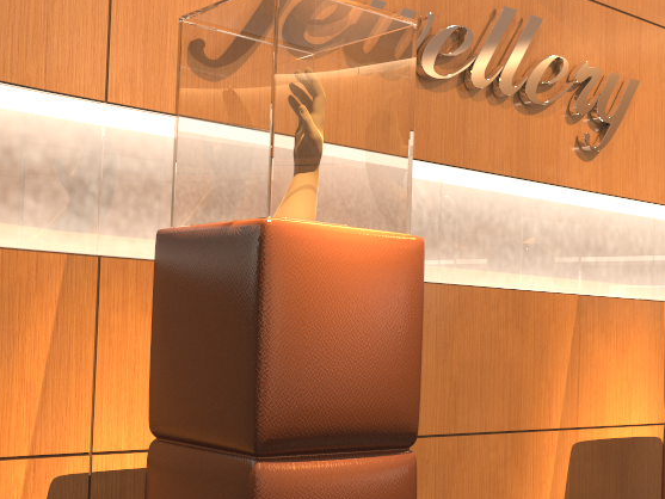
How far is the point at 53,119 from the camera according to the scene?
274cm

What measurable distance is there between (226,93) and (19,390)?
924 millimetres

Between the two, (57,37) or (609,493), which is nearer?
(57,37)

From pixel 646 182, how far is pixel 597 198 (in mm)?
331

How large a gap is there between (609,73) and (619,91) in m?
0.12

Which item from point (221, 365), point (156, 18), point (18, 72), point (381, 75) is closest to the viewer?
point (221, 365)

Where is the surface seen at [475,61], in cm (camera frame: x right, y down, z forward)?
(49, -65, 365)

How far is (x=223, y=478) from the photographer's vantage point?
2.20 meters

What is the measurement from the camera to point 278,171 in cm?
222

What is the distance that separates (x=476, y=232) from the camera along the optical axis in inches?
145

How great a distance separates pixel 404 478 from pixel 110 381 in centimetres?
89

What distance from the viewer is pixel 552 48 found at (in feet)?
13.0

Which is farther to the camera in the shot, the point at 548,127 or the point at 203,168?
the point at 548,127

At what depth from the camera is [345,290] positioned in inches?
88.8

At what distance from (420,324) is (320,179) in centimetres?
41

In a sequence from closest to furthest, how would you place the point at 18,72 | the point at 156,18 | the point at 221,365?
the point at 221,365 → the point at 18,72 → the point at 156,18

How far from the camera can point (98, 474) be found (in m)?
2.77

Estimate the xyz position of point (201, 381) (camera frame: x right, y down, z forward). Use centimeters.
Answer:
(-28, 28, 228)

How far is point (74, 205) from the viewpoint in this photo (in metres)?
2.77

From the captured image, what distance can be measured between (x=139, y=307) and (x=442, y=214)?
1.18 m

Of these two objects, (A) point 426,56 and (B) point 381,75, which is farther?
(A) point 426,56

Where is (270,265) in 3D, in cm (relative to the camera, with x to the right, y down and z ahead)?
(-13, 3, 216)

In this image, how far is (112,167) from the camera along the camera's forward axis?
9.33ft
